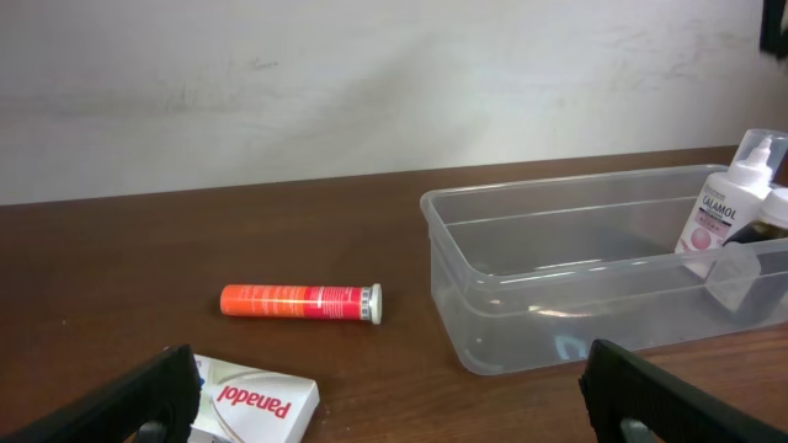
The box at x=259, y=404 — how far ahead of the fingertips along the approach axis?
0.103 m more.

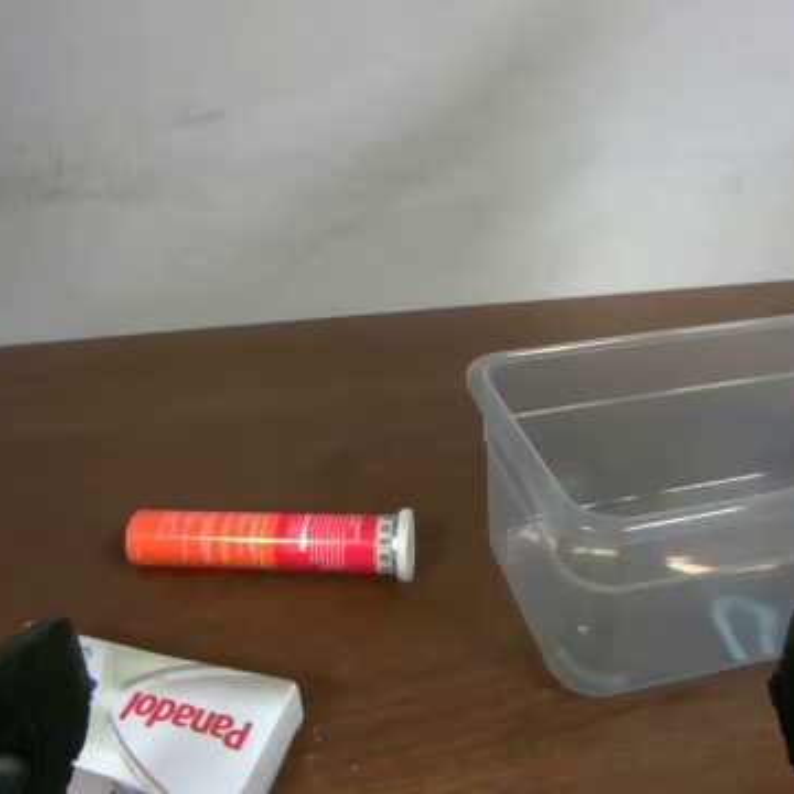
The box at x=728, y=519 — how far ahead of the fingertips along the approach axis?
0.133 m more.

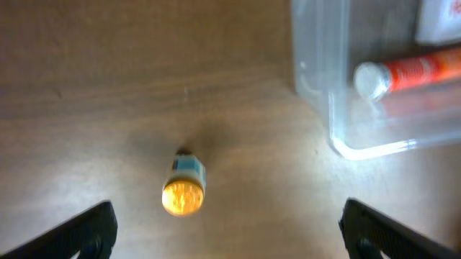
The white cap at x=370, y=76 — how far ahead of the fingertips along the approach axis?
0.151 m more.

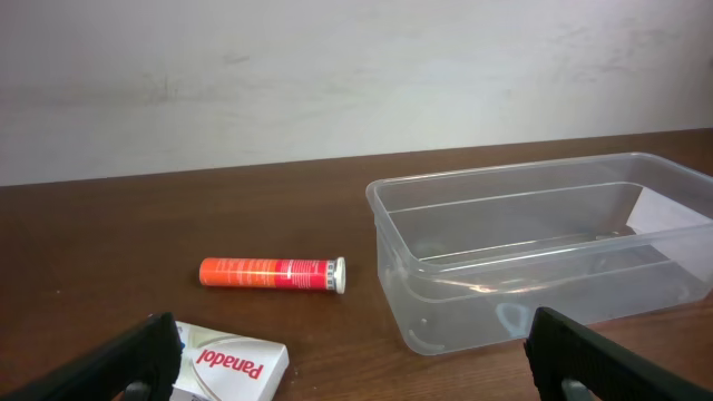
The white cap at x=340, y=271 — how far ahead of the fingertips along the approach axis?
0.202 m more.

